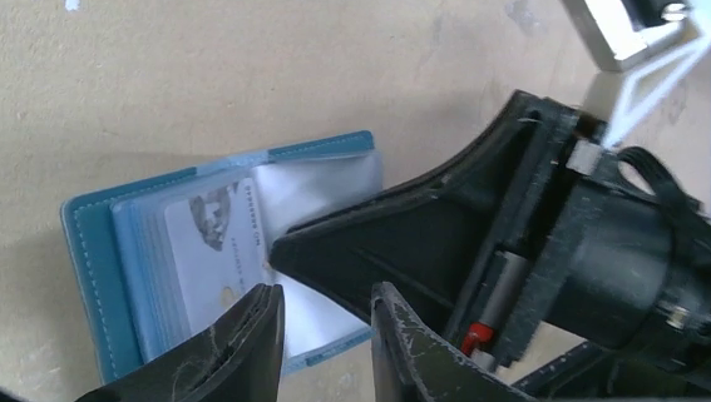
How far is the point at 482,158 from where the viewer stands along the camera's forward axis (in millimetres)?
182

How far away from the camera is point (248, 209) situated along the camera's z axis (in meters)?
0.218

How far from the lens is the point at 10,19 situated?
174mm

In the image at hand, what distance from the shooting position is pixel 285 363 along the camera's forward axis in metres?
0.245

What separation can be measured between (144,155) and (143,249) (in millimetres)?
37

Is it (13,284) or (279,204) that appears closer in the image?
(13,284)

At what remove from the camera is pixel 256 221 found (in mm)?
221

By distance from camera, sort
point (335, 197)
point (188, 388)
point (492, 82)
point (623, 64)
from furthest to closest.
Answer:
point (492, 82), point (335, 197), point (623, 64), point (188, 388)

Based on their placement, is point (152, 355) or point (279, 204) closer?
point (152, 355)

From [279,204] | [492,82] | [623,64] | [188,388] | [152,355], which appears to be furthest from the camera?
[492,82]

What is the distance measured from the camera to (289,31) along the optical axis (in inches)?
9.50

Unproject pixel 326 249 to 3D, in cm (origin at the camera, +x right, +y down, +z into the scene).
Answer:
(-1.1, 1.9, 21.2)

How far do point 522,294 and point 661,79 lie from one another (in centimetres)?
8.2

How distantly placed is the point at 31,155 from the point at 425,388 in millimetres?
164

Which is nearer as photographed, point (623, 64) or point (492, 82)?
point (623, 64)

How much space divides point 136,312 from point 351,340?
11.3 centimetres

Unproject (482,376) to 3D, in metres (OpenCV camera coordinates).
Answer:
(0.020, 0.027, 0.083)

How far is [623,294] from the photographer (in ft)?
0.588

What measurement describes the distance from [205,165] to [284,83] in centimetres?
5.4

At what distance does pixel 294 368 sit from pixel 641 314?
149mm

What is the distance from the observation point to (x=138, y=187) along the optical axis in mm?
193

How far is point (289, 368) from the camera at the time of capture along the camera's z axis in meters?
0.248

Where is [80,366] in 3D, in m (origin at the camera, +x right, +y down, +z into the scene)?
(-0.100, 0.060, 0.193)
